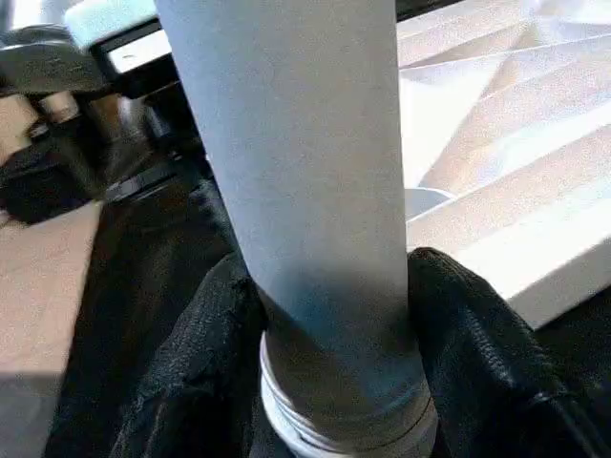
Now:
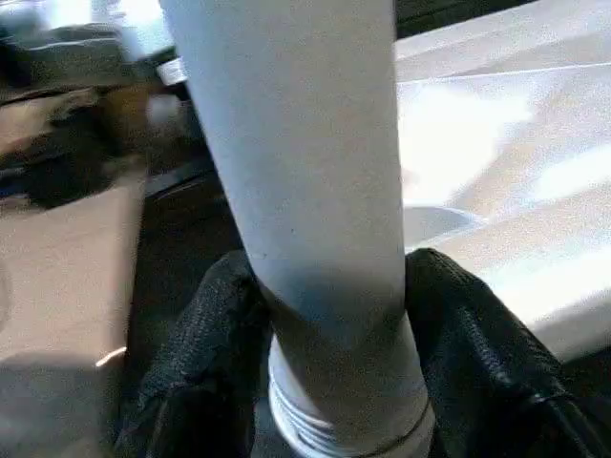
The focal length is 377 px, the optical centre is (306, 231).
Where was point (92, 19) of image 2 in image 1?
[43, 19]
